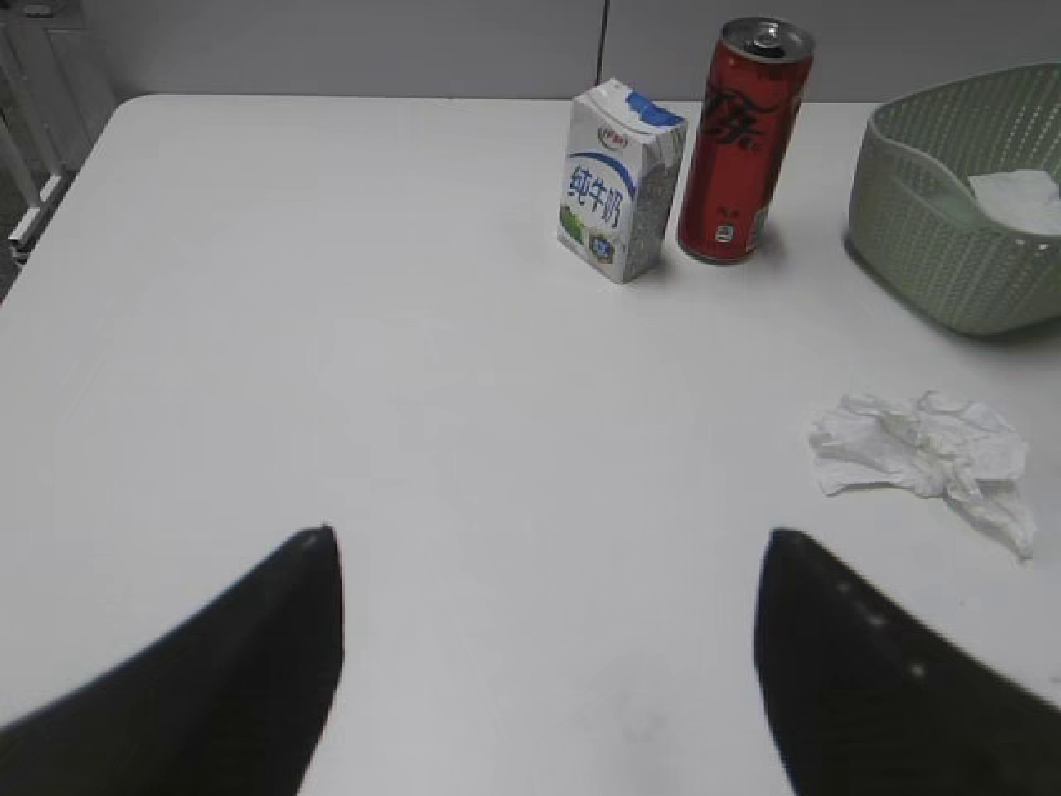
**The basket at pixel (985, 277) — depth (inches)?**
17.9 inches

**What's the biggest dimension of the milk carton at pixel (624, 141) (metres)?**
0.111 metres

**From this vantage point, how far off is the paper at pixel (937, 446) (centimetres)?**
42.1 centimetres

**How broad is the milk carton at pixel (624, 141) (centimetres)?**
6.8 centimetres

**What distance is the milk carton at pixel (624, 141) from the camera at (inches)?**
17.6 inches

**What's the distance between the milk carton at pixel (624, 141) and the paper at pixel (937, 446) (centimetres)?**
22.9 centimetres

